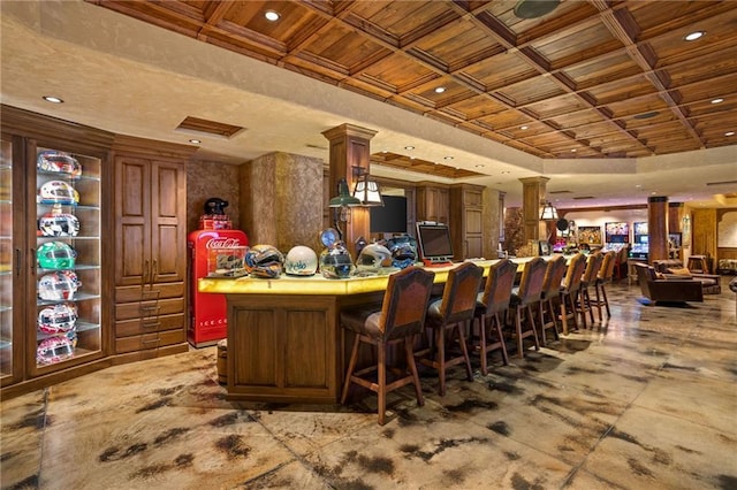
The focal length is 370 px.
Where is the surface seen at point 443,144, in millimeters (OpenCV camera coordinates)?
(958, -1280, 4738)

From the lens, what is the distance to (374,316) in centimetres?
269

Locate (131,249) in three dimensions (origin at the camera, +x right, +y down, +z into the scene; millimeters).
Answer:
(-2633, 45, 4148)

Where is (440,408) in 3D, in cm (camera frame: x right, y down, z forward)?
(55, 126, 287)

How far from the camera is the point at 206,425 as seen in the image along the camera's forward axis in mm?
2654

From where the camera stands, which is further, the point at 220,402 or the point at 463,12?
the point at 220,402

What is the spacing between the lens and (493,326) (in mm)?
4520

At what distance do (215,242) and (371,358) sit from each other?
2.76 m

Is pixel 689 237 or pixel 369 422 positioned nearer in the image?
pixel 369 422

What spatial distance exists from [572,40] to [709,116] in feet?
10.4

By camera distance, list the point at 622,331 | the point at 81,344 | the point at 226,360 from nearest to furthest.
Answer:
the point at 226,360 < the point at 81,344 < the point at 622,331

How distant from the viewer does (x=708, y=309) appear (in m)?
6.93

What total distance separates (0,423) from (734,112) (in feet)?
25.6

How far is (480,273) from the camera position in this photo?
10.4ft

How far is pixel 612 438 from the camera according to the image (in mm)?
2424

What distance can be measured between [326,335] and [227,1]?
2348 mm

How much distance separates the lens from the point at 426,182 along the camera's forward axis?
316 inches

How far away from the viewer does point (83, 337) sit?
3.97 m

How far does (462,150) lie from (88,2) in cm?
410

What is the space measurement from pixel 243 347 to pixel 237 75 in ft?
7.01

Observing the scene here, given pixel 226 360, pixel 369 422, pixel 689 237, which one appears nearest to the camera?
pixel 369 422

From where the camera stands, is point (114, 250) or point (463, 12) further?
point (114, 250)

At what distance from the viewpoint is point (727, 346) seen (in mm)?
4555
